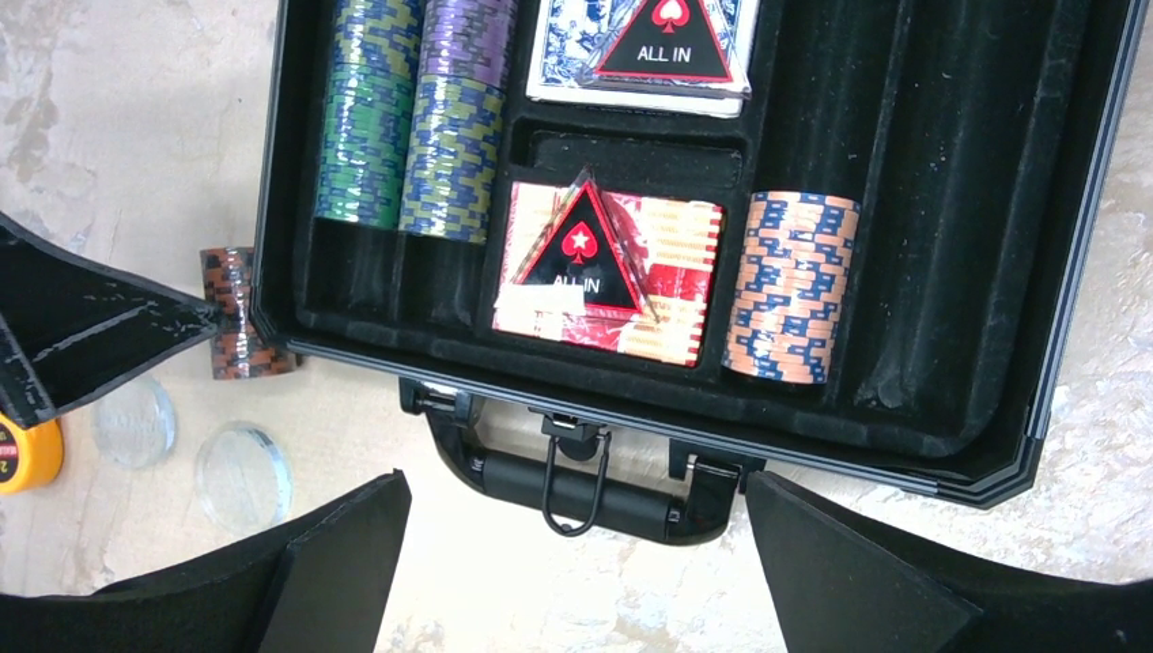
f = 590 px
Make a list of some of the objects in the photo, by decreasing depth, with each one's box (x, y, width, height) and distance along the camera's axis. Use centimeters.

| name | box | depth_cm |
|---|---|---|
| green poker chip stack | [314, 0, 107, 229] | 25.7 |
| purple poker chip stack | [400, 0, 117, 244] | 24.7 |
| red playing card deck | [494, 177, 229, 189] | 24.3 |
| black triangular all-in button | [517, 181, 125, 139] | 24.2 |
| black triangular all-in button | [596, 0, 137, 83] | 23.0 |
| black poker chip case | [253, 0, 893, 544] | 22.2 |
| brown poker chip stack | [723, 192, 138, 193] | 20.8 |

